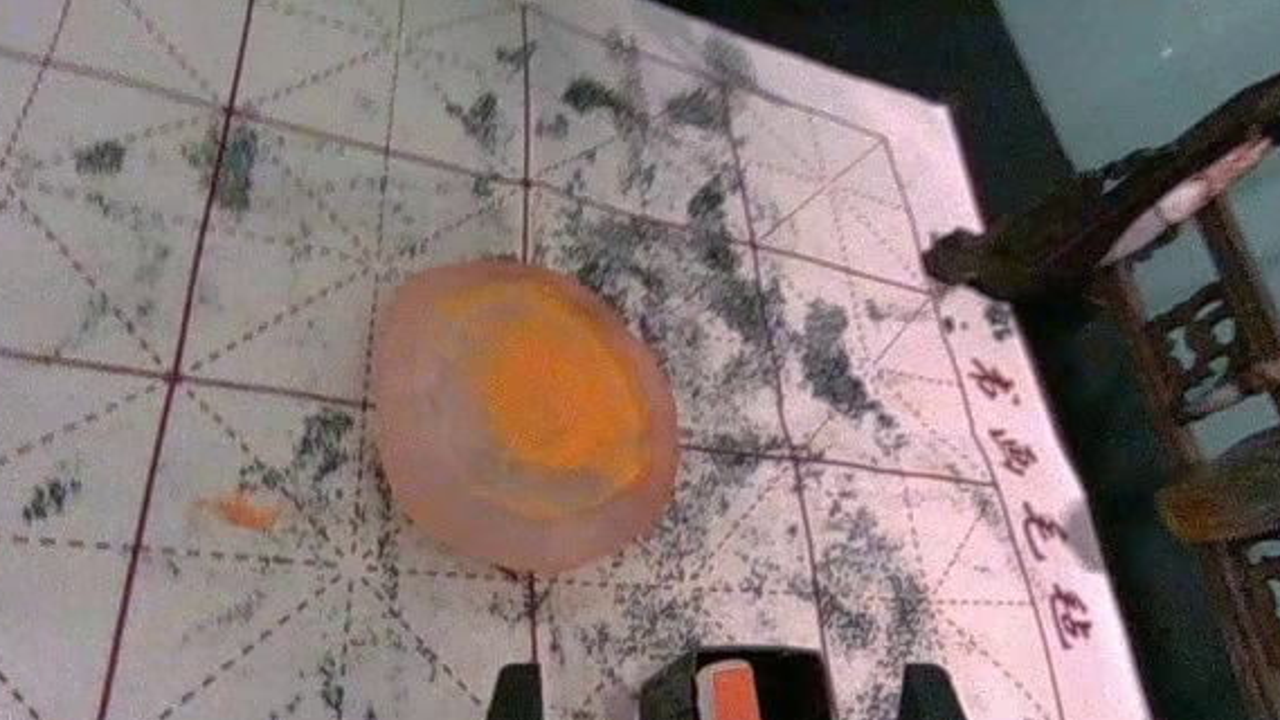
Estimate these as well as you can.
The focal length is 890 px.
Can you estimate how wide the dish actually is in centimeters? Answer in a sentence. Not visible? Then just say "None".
The width across the dish works out to 9.2 cm.
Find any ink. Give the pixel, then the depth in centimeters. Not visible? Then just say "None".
(556, 401), 26.9 cm
